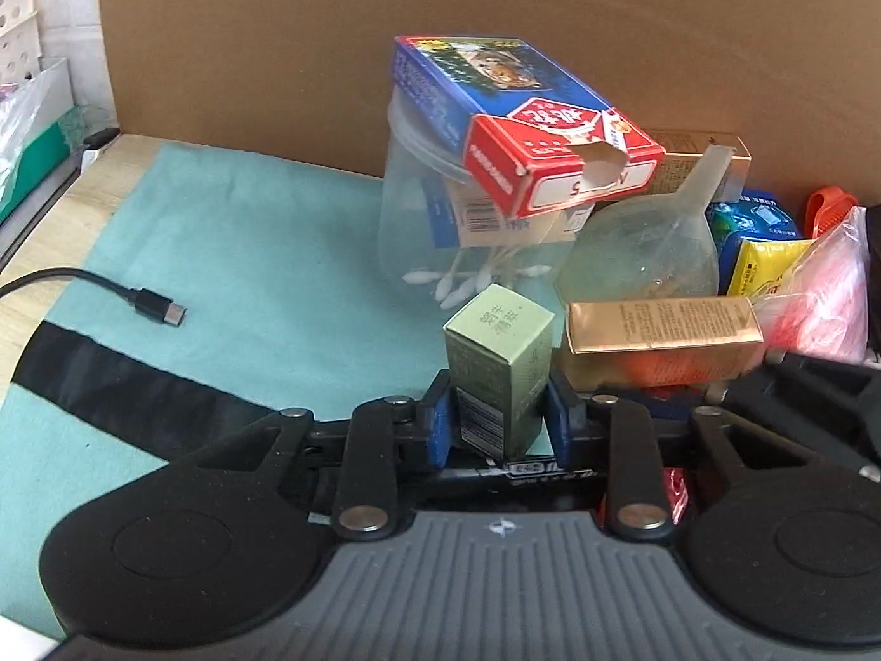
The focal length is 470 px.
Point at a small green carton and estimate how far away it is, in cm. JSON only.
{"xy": [499, 341], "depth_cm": 11.2}
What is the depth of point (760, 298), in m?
0.18
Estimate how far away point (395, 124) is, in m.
0.16
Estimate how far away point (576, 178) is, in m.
0.13
